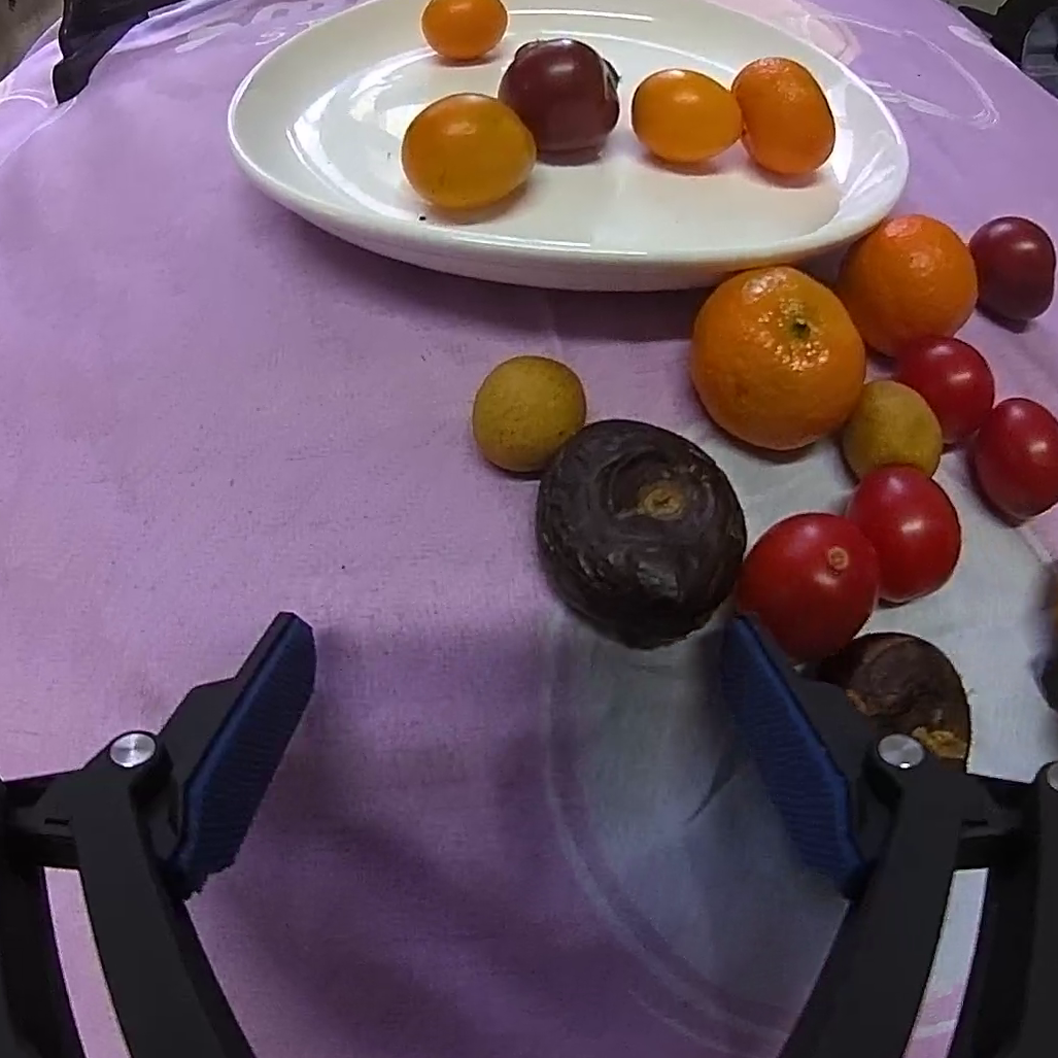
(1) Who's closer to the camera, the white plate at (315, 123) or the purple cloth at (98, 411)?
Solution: the purple cloth
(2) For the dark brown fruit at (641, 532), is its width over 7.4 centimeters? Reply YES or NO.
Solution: NO
